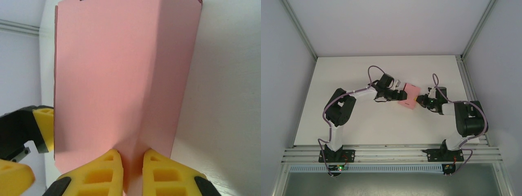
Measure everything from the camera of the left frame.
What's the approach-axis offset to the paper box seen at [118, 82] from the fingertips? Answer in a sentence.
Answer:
The paper box seen at [118, 82] lies ahead of the gripper tips, along the gripper axis, by 0.4 in.
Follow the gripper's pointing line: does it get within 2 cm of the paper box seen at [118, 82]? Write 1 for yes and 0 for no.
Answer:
0
